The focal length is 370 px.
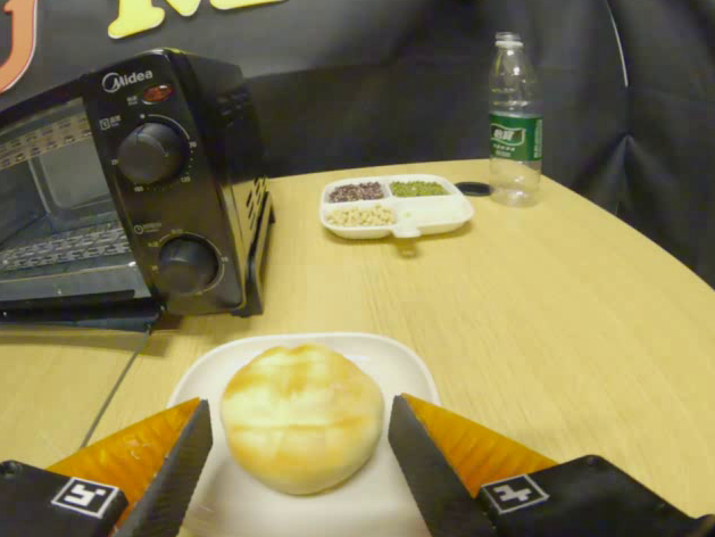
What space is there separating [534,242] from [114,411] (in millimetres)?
396

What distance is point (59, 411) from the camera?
0.173m

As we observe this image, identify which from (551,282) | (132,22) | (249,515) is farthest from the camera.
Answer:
(132,22)

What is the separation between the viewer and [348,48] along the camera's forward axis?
0.525 m

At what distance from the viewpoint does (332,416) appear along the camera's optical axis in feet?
0.457

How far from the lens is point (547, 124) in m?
0.625

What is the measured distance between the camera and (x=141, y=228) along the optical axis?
194 mm

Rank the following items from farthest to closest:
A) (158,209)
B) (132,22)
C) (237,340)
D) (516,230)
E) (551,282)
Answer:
(132,22) → (516,230) → (551,282) → (237,340) → (158,209)

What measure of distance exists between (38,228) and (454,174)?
23.43 inches

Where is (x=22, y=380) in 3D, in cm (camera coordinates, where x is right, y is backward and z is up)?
(-26.9, -18.9, -11.1)

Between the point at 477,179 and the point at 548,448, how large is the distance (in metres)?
0.435

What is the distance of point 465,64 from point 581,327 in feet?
1.898

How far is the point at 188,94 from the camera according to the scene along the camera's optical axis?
0.158m

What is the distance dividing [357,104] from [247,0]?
306 millimetres

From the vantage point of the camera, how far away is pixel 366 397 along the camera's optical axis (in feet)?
0.506

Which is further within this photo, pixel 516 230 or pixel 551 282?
pixel 516 230

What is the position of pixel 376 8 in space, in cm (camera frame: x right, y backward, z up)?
(6.4, -49.1, 52.1)

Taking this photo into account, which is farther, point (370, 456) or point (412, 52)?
point (412, 52)

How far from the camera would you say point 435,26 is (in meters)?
0.519

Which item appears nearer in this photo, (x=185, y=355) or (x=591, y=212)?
(x=185, y=355)

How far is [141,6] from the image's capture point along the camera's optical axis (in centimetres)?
41.4

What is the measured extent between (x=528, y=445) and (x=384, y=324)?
0.139 meters

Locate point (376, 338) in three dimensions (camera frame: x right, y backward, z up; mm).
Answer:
(13, -228, -50)
